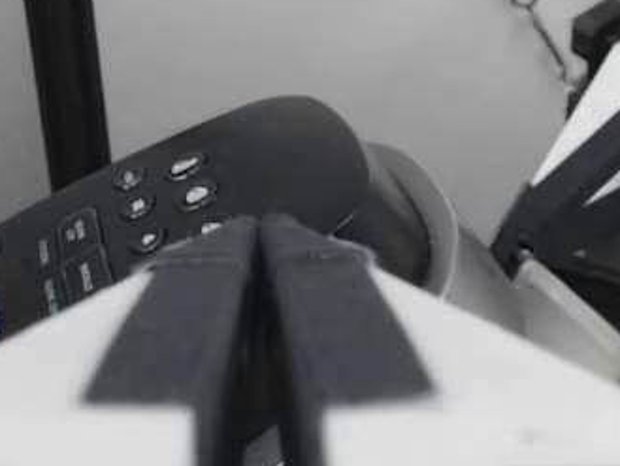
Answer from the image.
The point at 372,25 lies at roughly six hundred twenty-four millimetres from the camera.
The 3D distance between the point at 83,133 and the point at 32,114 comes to twenty-two millimetres.
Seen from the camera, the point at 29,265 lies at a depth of two hundred sixty-two millimetres.
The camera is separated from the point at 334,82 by six hundred sixteen millimetres.
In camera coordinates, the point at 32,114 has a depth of four hundred seventy millimetres.
